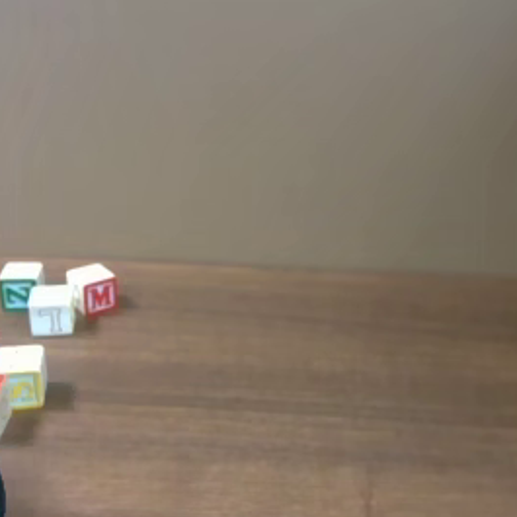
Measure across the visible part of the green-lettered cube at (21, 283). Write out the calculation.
Physical span ≈ 4.1 cm
Edges: (21, 262), (21, 311)
Span in the image = 311 − 262 = 49 px
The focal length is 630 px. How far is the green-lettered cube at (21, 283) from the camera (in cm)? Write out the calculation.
Depth = focal length × physical span ÷ span in the image = 630 × 4.1 ÷ 49 = 52.7 cm
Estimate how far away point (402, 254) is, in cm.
65.1
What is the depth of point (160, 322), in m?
0.53
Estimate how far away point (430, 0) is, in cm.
55.2
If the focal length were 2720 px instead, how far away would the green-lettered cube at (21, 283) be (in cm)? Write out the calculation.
Depth = focal length × physical span ÷ span in the image = 2720 × 4.1 ÷ 49 = 227.6 cm
